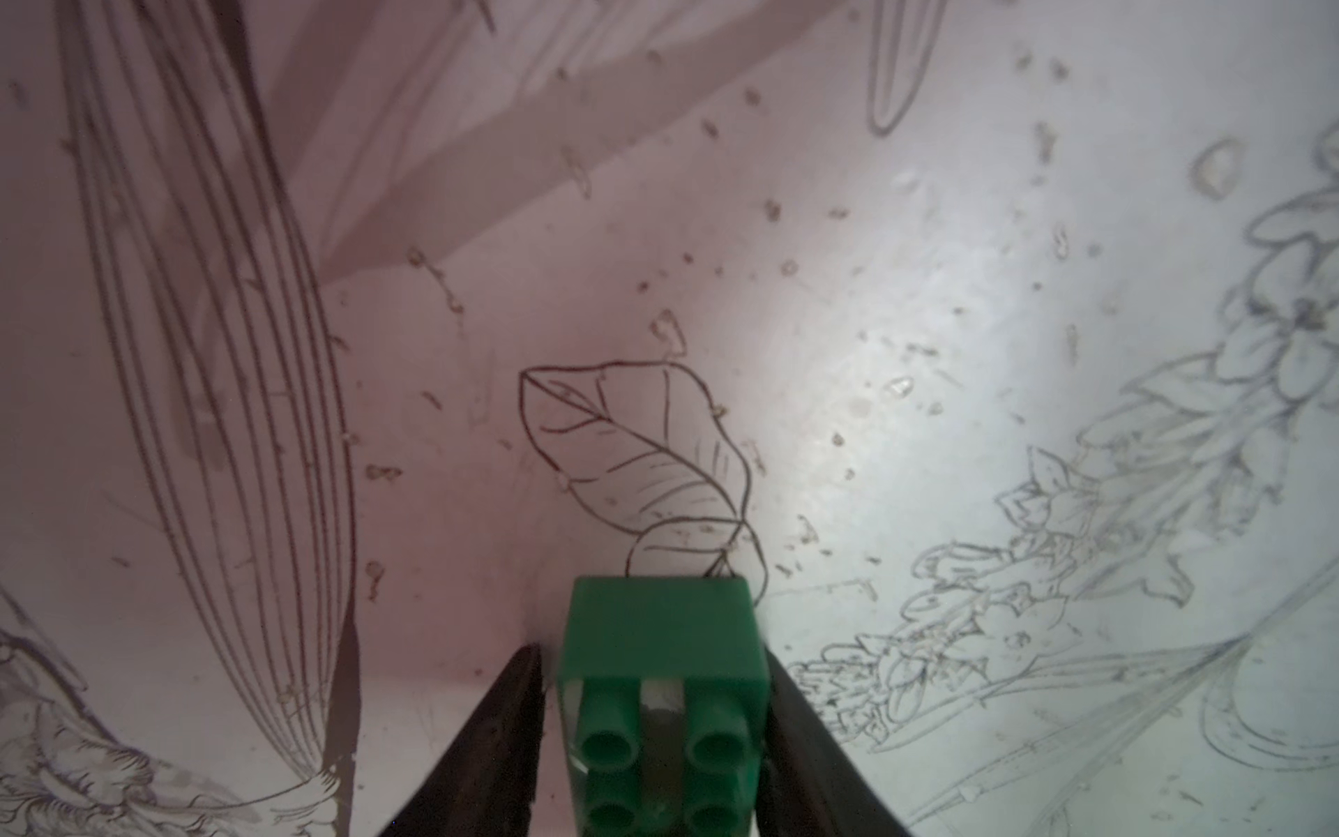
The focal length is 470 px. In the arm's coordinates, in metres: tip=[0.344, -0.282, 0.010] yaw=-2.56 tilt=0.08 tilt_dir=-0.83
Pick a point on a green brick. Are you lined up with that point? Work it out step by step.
Green brick: at (664, 629)
Going straight down, the gripper lands at: (649, 675)
Offset right in the picture: about 0.002 m
Offset up in the picture: about 0.021 m
Picture right, in the arm's axes = (cos(yaw), sin(yaw)) = (cos(-2.56), sin(-2.56)) = (-0.836, -0.549)
Picture up, in the arm's axes = (-sin(yaw), cos(yaw)) = (0.549, -0.836)
Move = offset right * picture right + offset up * picture up = 0.002 * (-0.836, -0.549) + 0.021 * (0.549, -0.836) = (0.010, -0.019) m
Goal = tip + move = (0.344, -0.282) + (0.010, -0.019) = (0.354, -0.301) m
Length of the move = sqrt(0.010^2 + (-0.019)^2) = 0.021 m
Lined up (within 0.02 m)? 0.021 >= 0.02, so no
